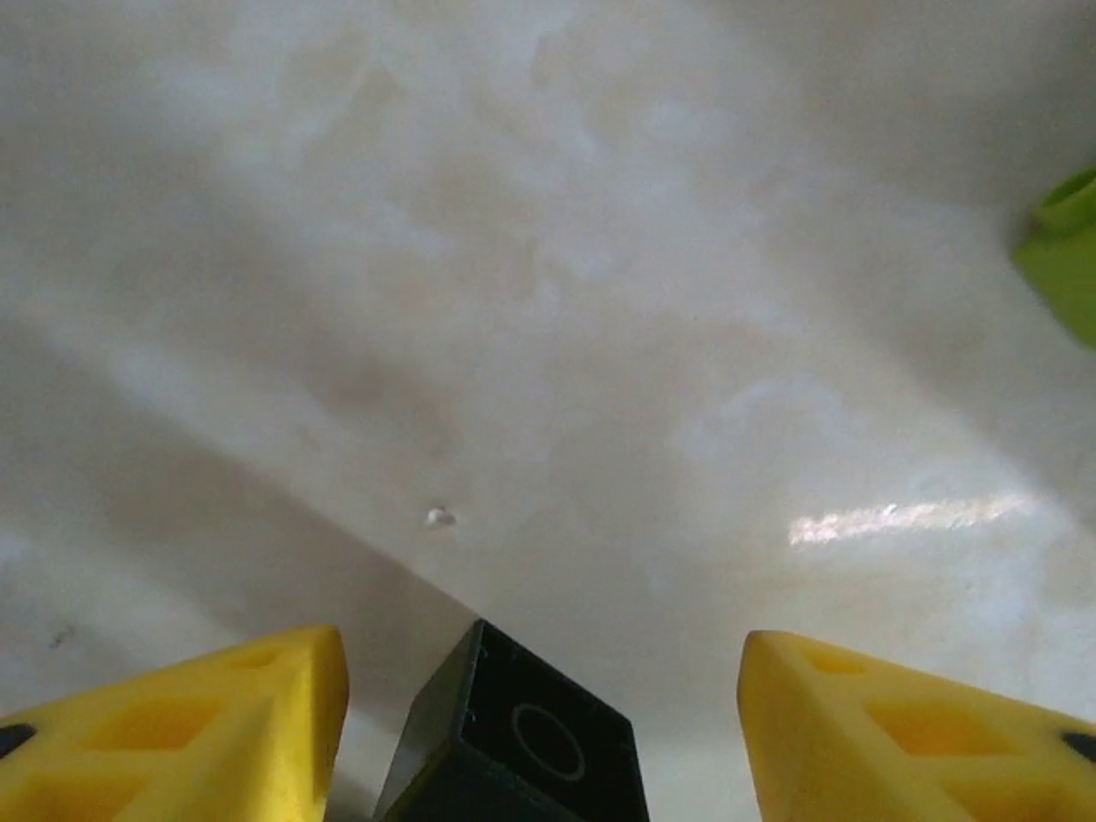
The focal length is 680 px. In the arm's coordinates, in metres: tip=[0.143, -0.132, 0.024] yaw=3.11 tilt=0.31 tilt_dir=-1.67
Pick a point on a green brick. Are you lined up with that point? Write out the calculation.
Green brick: pixel (1071, 257)
Going straight down, the gripper lands at: (541, 642)
Gap right in the picture ≈ 0.068 m
Gap up in the picture ≈ 0.056 m
Picture right, in the arm's axes = (cos(yaw), sin(yaw)) = (cos(3.11), sin(3.11)) = (-1.000, 0.032)
Picture up, in the arm's axes = (-sin(yaw), cos(yaw)) = (-0.032, -1.000)
Move = gap right * picture right + gap up * picture up = 0.068 * (-1.000, 0.032) + 0.056 * (-0.032, -1.000) = (-0.070, -0.054) m
Goal = tip + move = (0.143, -0.132) + (-0.070, -0.054) = (0.073, -0.186) m
Length of the move = sqrt((-0.070)^2 + (-0.054)^2) = 0.088 m
Lined up (within 0.02 m)? 0.088 >= 0.02, so no
